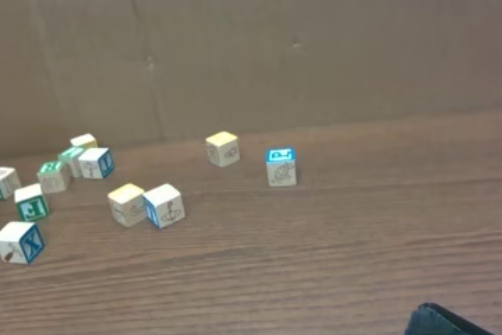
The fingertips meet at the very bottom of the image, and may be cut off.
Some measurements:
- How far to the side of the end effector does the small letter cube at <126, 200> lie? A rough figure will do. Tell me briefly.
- 7 cm to the left, approximately.
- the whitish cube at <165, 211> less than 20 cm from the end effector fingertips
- Nope.
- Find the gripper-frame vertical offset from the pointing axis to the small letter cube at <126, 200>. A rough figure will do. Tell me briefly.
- Move 16 cm down.
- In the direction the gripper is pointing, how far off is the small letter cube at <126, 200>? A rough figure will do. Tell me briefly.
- It's 33 cm.
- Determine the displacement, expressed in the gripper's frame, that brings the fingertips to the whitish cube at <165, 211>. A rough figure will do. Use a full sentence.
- It's 3 cm to the left, 16 cm down and 32 cm forward in the gripper's frame.
